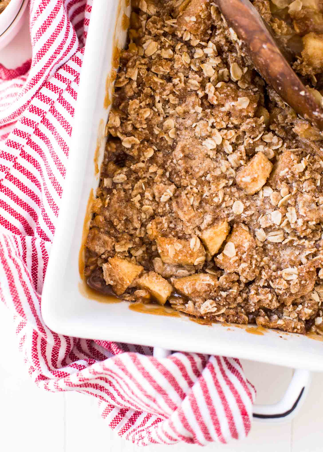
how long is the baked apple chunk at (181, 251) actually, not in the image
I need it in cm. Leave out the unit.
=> 2.8
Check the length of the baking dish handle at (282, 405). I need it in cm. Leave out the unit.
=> 9.1
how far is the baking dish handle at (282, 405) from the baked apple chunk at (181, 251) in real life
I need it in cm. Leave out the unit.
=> 10.9
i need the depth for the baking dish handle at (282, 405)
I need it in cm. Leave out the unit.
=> 39.6
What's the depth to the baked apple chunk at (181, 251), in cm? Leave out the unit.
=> 38.5
